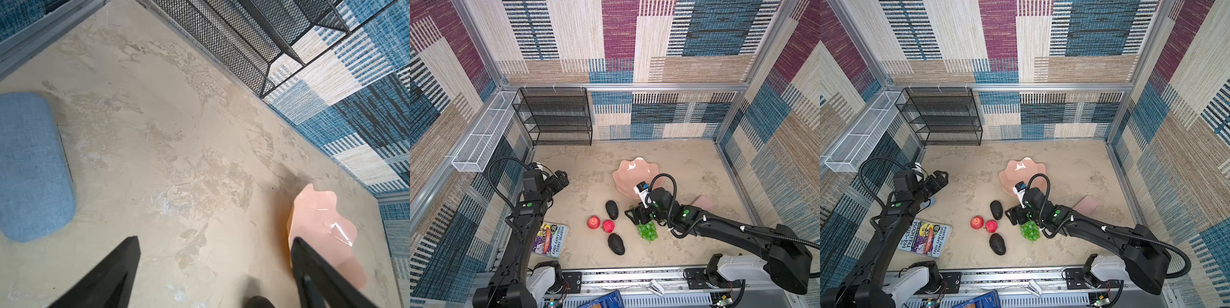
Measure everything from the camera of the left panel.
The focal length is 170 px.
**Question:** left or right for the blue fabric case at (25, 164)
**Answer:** Left.

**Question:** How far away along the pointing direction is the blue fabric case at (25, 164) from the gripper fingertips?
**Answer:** ~0.095 metres.

